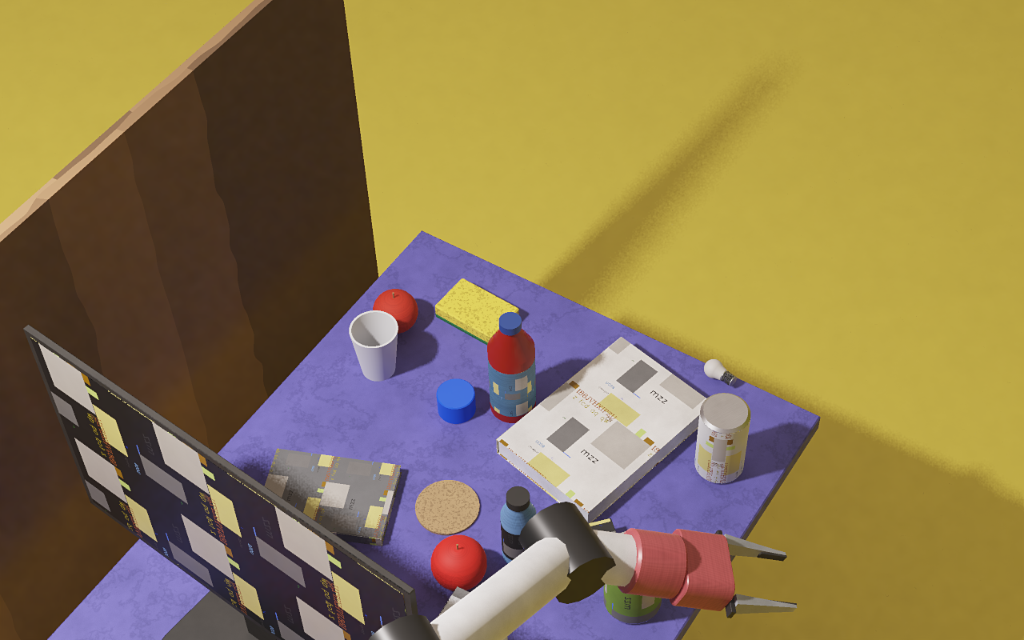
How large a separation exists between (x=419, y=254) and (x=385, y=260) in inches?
32.09

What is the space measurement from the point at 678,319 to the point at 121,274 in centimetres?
137.1

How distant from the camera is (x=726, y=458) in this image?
7.175ft

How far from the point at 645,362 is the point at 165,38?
187.8 cm

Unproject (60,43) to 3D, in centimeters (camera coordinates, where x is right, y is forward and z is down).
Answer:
(-102.4, 377.2, -62.6)

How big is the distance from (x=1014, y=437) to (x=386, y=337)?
4.208 feet

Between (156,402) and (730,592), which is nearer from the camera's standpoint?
(730,592)

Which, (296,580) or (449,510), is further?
(449,510)

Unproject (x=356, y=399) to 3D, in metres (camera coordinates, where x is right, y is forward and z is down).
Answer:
(-0.219, 2.341, 0.112)

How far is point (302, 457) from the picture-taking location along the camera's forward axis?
88.89 inches

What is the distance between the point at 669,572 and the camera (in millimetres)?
1807

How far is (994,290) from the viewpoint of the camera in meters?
3.238

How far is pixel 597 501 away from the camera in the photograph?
218.4 cm

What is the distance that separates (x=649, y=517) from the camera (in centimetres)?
220.4

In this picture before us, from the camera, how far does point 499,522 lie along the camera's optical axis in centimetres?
220.5

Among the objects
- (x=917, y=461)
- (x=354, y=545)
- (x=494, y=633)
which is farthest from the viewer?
(x=917, y=461)

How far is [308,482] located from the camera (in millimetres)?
2231
